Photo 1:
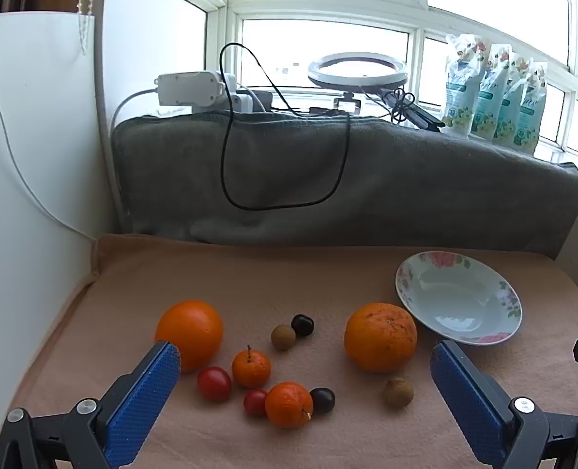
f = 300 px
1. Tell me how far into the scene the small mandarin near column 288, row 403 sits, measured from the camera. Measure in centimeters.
20.5
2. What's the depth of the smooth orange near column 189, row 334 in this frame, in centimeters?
25.1
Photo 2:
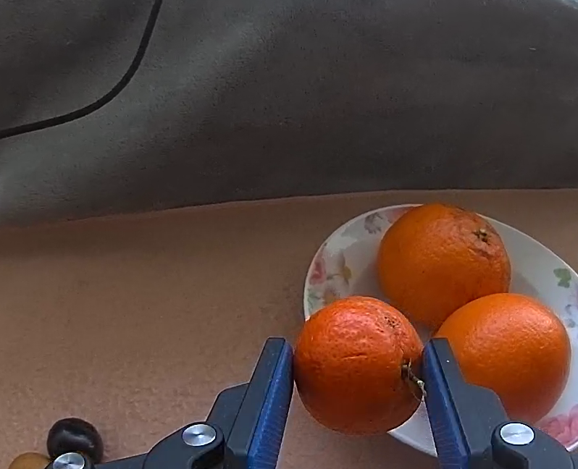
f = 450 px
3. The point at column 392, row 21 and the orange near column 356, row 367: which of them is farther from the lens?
point at column 392, row 21
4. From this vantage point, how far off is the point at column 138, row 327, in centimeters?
22.1
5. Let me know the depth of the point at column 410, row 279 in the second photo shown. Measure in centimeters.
21.3
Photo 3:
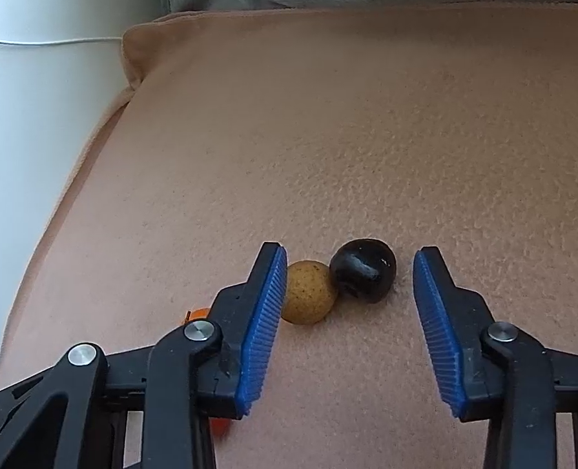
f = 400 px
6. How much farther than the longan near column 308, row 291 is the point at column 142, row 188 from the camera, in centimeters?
12.8
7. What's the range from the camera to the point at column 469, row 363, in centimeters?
7.4
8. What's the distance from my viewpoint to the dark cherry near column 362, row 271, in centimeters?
14.4
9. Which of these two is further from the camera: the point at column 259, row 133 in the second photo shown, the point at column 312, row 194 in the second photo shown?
point at column 312, row 194 in the second photo shown
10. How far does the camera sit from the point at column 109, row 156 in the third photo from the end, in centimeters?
38.8
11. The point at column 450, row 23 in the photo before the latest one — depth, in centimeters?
23.2
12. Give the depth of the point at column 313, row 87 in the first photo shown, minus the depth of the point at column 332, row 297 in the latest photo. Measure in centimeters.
88.0
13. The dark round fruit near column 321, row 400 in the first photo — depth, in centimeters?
22.7
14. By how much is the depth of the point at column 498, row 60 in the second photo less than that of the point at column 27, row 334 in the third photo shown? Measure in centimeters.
5.2
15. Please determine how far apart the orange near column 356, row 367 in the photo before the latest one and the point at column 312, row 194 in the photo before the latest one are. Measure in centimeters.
19.9
